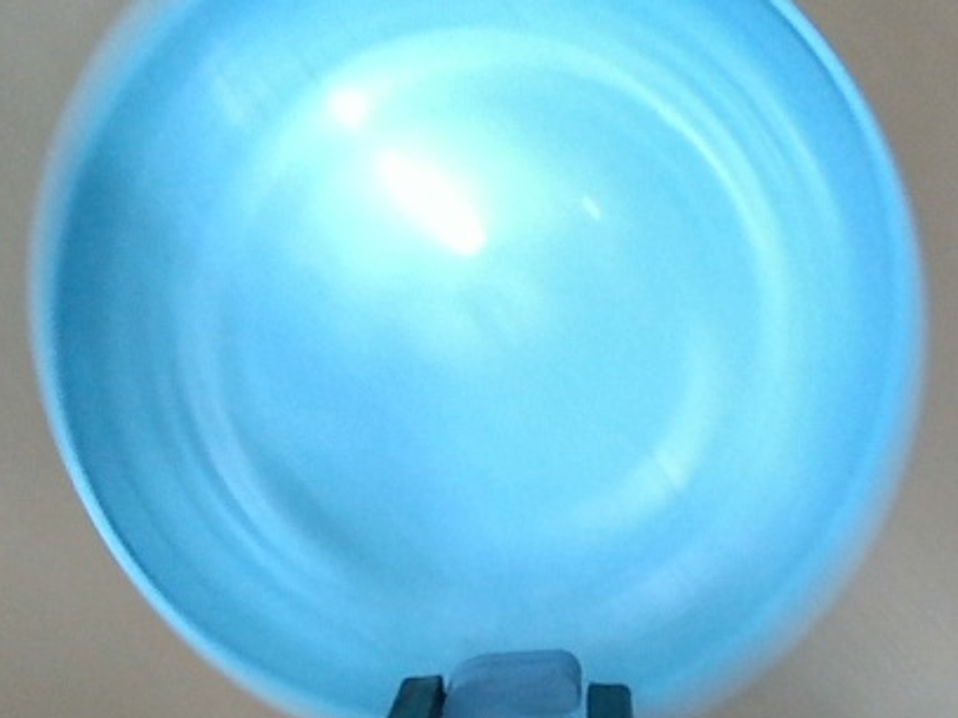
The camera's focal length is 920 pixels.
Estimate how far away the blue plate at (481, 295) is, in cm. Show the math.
Real span ≈ 19.9 cm
Opposite edges: (33, 308), (918, 286)
Span in the image = √((918 − 33)² + (308 − 286)²) = 885 px
Depth = focal length × real span ÷ span in the image = 920 × 19.9 ÷ 885 = 20.7 cm
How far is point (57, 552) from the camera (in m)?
0.228
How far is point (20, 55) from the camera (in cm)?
21.8
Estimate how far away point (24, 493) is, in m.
0.226
